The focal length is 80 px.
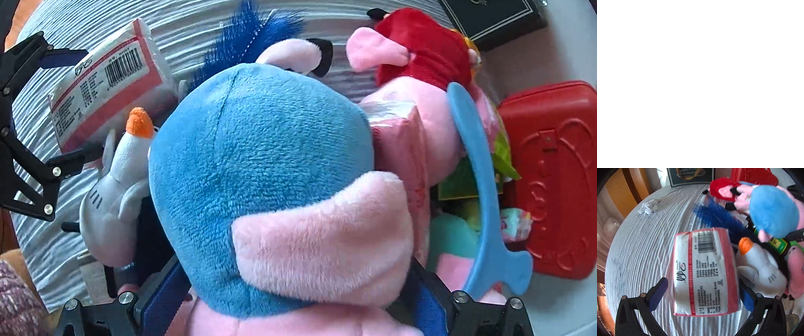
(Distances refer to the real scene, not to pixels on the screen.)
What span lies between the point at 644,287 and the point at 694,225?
186 mm

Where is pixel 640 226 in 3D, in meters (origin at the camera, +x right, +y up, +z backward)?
(-0.209, 0.100, -0.205)

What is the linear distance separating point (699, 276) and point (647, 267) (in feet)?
0.43

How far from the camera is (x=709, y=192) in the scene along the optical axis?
0.23m

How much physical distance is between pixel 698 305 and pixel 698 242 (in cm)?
7.6

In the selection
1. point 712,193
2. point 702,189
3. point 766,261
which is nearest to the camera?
point 766,261

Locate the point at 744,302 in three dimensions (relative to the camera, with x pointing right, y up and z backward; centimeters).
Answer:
(5.2, -5.5, -7.0)

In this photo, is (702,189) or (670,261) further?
(702,189)

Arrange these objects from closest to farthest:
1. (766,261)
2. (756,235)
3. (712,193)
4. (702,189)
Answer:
(766,261), (756,235), (712,193), (702,189)

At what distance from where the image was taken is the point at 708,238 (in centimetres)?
10.3

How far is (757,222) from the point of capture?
8.6 cm

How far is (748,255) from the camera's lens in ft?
0.31

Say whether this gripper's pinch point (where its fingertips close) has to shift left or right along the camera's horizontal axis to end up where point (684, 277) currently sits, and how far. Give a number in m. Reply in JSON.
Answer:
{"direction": "left", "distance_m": 0.018}

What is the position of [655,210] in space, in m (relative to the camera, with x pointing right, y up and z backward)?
(-0.164, 0.169, -0.227)

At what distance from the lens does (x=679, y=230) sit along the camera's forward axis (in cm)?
18.1

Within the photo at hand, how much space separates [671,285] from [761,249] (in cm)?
16.1

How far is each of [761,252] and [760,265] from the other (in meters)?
0.02

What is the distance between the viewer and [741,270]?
93mm

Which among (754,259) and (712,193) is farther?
(712,193)

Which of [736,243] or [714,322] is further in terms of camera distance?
[736,243]

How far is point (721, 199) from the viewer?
0.780 feet

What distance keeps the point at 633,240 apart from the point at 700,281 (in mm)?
246

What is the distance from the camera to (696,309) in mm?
74

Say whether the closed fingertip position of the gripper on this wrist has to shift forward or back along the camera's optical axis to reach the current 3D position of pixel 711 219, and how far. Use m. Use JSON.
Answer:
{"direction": "forward", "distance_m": 0.031}

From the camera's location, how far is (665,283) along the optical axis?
0.10m

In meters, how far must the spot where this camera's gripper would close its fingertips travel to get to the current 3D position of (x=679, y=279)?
0.05

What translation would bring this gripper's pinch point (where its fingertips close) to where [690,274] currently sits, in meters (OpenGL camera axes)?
(-0.010, 0.013, 0.042)
